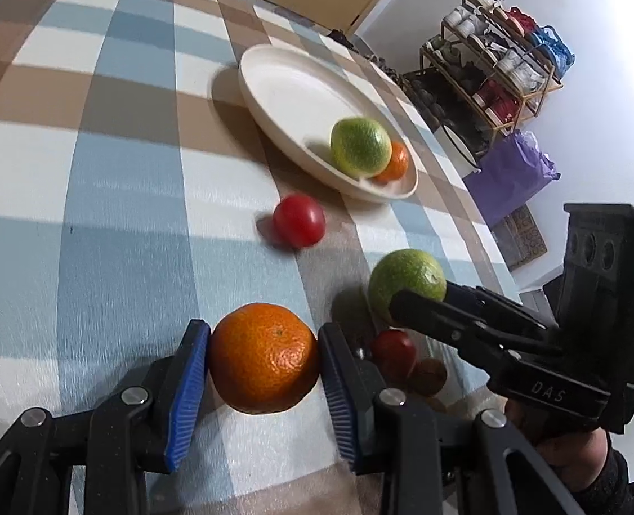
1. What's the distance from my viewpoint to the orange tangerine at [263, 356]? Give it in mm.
106 millimeters, roughly.
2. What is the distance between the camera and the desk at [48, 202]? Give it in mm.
Close to 125 millimeters.
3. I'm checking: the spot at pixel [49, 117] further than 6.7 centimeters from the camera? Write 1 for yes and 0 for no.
1
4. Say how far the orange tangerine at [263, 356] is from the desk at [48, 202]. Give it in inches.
Looks like 4.9 inches.
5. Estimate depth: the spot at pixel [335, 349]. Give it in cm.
It's roughly 10.8 centimeters from the lens.
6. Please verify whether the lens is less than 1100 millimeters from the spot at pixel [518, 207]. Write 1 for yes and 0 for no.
0
